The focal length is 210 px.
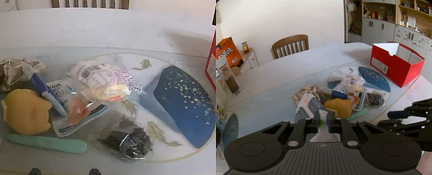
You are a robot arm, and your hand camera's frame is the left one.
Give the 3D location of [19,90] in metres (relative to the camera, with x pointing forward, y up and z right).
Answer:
(0.232, -0.001, -0.101)

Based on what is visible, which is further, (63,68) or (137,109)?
(63,68)

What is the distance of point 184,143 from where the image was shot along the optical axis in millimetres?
250

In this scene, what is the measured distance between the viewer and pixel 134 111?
290mm

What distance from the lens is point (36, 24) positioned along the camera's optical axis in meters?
0.550

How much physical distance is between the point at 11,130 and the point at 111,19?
0.448 meters

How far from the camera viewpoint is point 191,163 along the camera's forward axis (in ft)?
0.743

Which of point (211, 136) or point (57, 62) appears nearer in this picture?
point (211, 136)

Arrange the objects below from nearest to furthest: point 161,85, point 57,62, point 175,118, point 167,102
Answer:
point 175,118 < point 167,102 < point 161,85 < point 57,62

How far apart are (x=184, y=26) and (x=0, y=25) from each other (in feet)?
1.789

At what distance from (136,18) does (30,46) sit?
329 millimetres

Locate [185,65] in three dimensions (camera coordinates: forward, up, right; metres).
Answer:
(0.413, 0.049, 0.156)

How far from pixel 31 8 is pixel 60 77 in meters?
1.104

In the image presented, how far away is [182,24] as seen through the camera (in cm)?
62.7

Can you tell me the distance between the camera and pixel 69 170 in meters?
0.207

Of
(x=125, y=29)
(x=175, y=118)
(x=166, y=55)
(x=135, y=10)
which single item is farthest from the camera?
(x=135, y=10)

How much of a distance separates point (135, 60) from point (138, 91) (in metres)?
0.098

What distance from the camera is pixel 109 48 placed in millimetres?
439

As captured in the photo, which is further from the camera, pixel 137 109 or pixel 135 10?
pixel 135 10

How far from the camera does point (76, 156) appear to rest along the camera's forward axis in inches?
8.76

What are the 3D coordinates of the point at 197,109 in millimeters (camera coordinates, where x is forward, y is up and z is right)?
(305, -28, 136)

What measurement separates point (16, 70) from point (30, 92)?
0.216 feet

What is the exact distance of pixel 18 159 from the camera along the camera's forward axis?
0.211 metres
